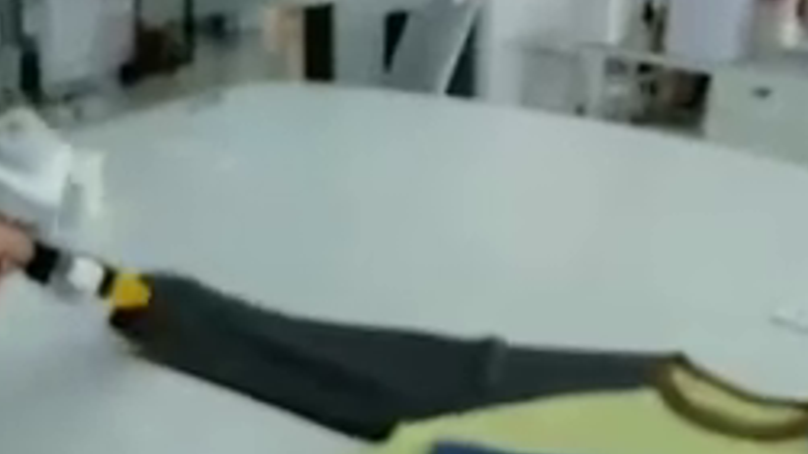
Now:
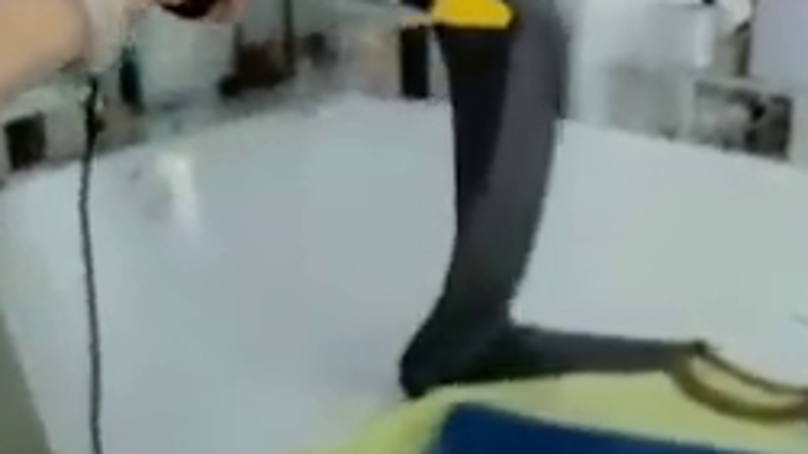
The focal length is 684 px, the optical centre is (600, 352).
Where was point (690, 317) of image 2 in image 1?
[657, 321]
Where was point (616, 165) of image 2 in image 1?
[547, 152]
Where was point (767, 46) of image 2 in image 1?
[682, 22]
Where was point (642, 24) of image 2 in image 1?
[554, 0]
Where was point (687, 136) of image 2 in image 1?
[597, 113]
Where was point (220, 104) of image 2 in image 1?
[121, 93]
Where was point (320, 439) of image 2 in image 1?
out of view
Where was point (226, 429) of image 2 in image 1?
out of view
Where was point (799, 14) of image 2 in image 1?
out of view
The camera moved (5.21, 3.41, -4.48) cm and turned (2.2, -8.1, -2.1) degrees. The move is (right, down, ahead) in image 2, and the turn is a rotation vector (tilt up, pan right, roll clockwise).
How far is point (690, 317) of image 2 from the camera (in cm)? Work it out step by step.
In image 1: (657, 321)
Lens distortion: small
Without the rotation = (657, 321) rotated by (-2.2, 8.1, 2.1) degrees = (757, 351)
Shift in x = 757 - 690 = 67 px
Pixels from centre = 757 - 600 = 157 px
Depth = (focal length × move right - pixels from centre × move ahead) / shift = (684 × 5.21 - 157 × (-4.48)) / 67 = (3563.64 - (-703.36)) / 67 = 4267 / 67 = 63.7 cm
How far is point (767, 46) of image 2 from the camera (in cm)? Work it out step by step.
In image 1: (682, 22)
Lens distortion: too large to triangulate
Estimated depth ≈ 244.6 cm
